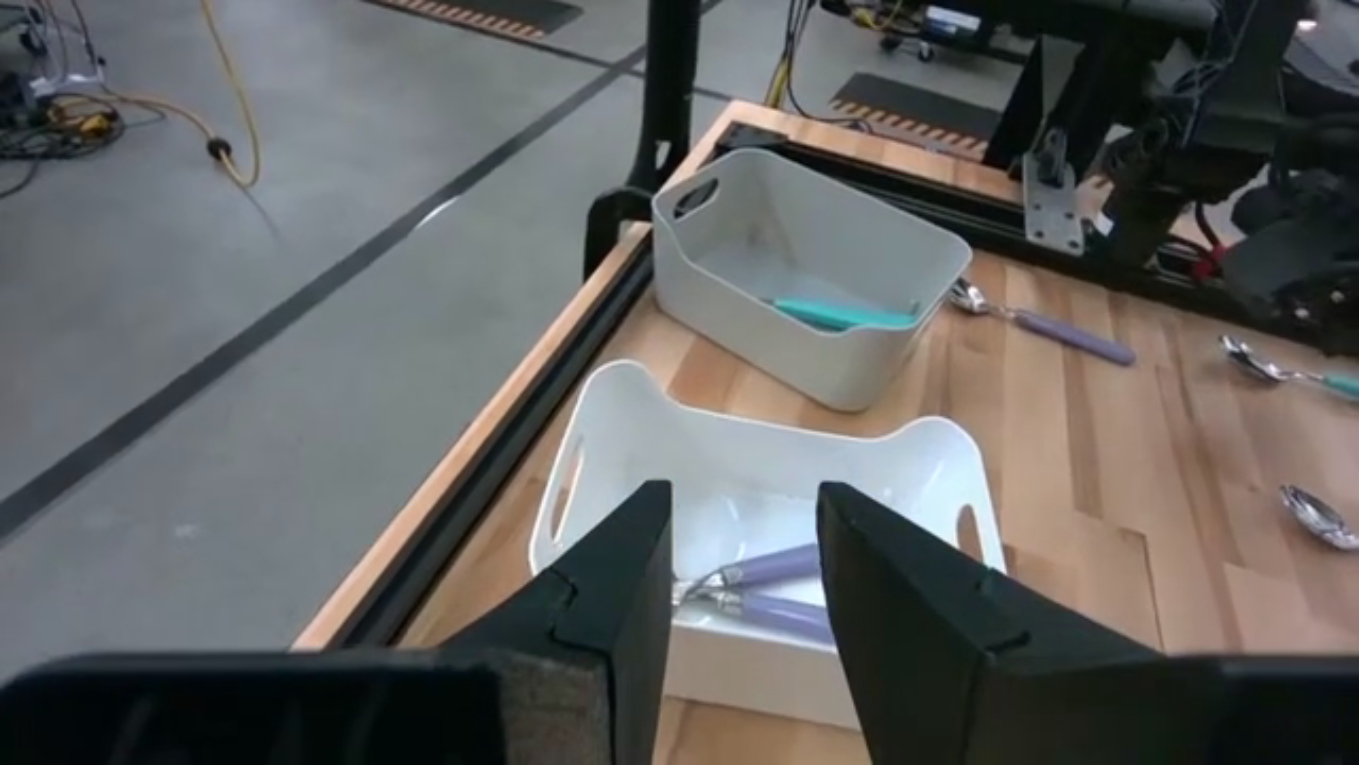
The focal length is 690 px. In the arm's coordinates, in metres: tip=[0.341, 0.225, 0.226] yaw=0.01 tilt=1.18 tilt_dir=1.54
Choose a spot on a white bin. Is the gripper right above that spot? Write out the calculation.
White bin: at (786, 236)
Where the gripper would land: below the picture
Gap right in the picture ~ 0.084 m
Gap up in the picture ~ 0.401 m
Picture right, in the arm's axes = (cos(yaw), sin(yaw)) = (cos(0.01), sin(0.01)) = (1.000, 0.010)
Picture up, in the arm's axes = (-sin(yaw), cos(yaw)) = (-0.010, 1.000)
Move = gap right * picture right + gap up * picture up = 0.084 * (1.000, 0.010) + 0.401 * (-0.010, 1.000) = (0.080, 0.402) m
New position = tip + move = (0.341, 0.225) + (0.080, 0.402) = (0.421, 0.627) m
Length of the move = sqrt(0.080**2 + 0.402**2) = 0.410 m
Lined up (within 0.02 m)? 0.410 >= 0.02, so no
